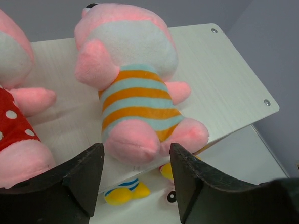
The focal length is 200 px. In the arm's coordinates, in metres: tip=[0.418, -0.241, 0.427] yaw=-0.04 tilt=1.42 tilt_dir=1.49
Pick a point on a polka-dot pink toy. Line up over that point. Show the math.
Polka-dot pink toy: at (2, 116)
Where the gripper would land: (137, 145)
Error right in the image ≈ -0.097 m
Error up in the image ≈ 0.013 m
Image right, in the arm's axes = (cos(yaw), sin(yaw)) = (cos(-0.04), sin(-0.04)) = (0.999, -0.040)
Image up, in the arm's axes = (-sin(yaw), cos(yaw)) = (0.040, 0.999)
Move = error right × image right + error up × image up = -0.097 × (0.999, -0.040) + 0.013 × (0.040, 0.999) = (-0.096, 0.017) m
Target = tip + move = (0.418, -0.241) + (-0.096, 0.017) = (0.322, -0.224) m
Distance to move = √((-0.096)² + 0.017²) = 0.097 m
Lined up already (within 0.02 m)? 0.097 ≥ 0.02, so no
